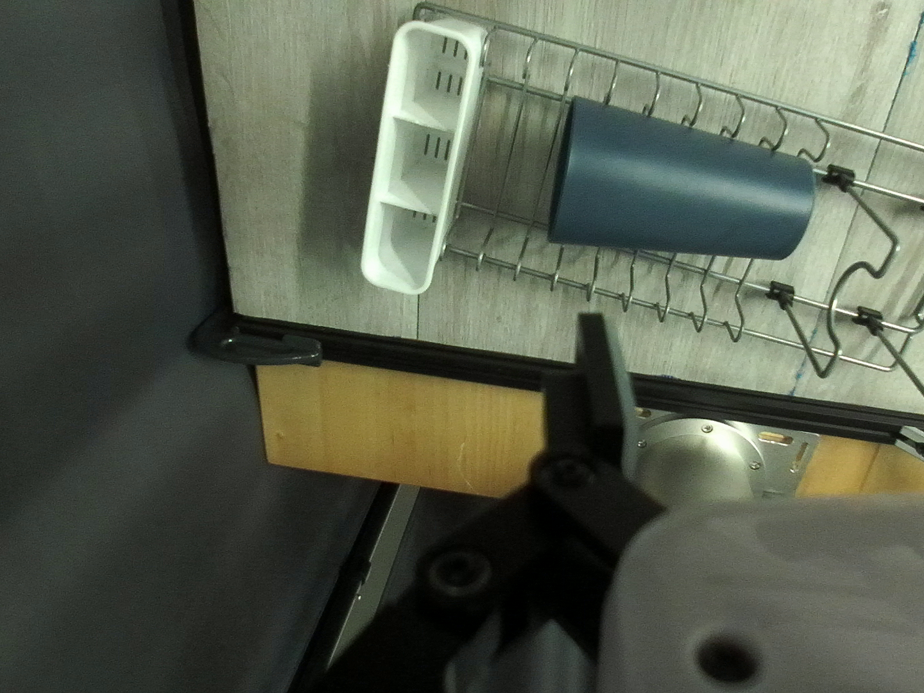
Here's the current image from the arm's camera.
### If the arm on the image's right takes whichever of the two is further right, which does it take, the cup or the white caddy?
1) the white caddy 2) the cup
2) the cup

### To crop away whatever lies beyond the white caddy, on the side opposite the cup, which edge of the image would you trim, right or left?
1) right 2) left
2) left

